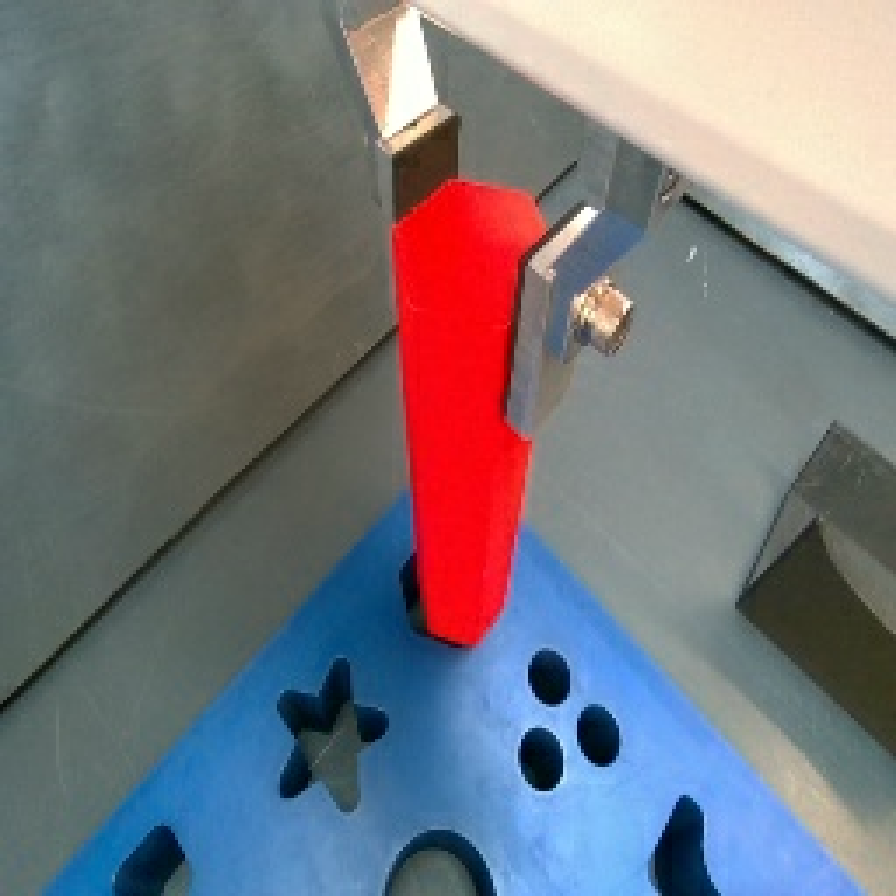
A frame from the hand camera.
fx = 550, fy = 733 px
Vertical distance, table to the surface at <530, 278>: 21.2 cm
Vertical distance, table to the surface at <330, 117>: 9.1 cm
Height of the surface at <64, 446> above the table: 5.7 cm
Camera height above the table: 28.9 cm
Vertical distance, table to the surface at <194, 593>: 0.0 cm
